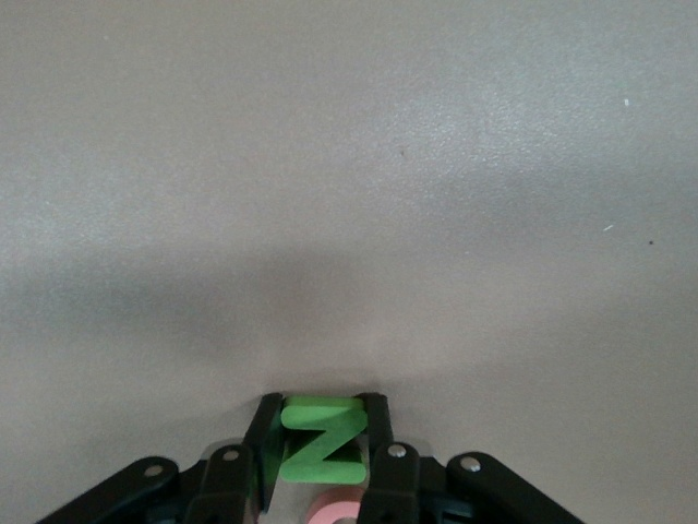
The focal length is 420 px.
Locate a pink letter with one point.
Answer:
[340,509]

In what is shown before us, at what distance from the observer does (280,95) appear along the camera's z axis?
147 mm

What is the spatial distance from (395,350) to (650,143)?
0.399 feet

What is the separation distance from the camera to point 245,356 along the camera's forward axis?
15.6 centimetres

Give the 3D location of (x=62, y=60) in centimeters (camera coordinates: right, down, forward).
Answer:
(-9.8, -6.9, 14.2)

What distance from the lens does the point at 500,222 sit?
15.5 cm

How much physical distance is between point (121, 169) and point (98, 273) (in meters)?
0.038

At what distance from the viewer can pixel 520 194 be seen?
0.154m

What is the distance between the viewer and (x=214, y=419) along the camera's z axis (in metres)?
0.158

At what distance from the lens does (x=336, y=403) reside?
0.488ft

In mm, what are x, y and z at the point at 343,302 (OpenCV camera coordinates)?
(-3, 14, 155)

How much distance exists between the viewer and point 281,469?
0.490 ft

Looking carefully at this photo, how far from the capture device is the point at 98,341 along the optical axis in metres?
0.152

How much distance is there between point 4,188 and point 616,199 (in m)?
0.220

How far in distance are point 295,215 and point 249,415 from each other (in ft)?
0.251
